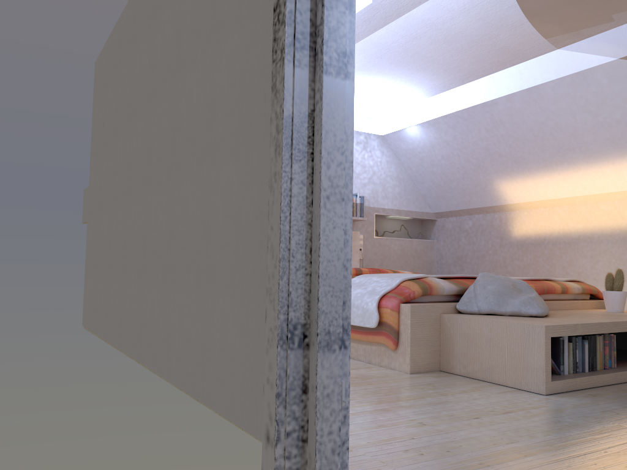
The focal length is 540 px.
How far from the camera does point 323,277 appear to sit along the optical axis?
4.26 feet

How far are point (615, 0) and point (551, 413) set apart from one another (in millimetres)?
2974

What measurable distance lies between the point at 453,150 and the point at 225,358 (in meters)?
4.69

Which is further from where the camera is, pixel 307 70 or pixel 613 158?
pixel 613 158

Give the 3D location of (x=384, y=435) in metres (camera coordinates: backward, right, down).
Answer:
(-1.75, 0.23, 0.64)

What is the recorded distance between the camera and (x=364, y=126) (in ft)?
21.5

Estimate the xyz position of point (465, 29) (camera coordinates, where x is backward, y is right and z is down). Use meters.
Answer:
(-4.13, 1.16, -1.56)

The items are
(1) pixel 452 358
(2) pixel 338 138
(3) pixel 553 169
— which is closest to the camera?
(2) pixel 338 138

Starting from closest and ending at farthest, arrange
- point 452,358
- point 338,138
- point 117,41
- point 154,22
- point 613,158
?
1. point 338,138
2. point 452,358
3. point 154,22
4. point 117,41
5. point 613,158

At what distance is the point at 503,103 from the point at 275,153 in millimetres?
4418

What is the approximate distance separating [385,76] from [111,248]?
9.70 ft

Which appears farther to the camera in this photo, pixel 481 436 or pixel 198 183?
pixel 198 183

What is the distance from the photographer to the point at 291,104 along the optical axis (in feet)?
4.32

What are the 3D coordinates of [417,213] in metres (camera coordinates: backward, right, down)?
(-6.91, 1.32, -0.28)

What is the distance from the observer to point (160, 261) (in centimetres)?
278

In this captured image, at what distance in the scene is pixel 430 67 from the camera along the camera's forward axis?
4.89 meters

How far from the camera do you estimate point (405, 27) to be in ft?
13.5

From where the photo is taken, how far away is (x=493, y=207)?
6236mm

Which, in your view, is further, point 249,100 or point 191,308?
point 191,308

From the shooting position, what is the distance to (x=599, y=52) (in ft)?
14.0

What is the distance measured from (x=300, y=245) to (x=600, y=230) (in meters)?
4.77

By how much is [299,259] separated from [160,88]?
2018mm

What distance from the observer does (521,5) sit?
3.75 meters
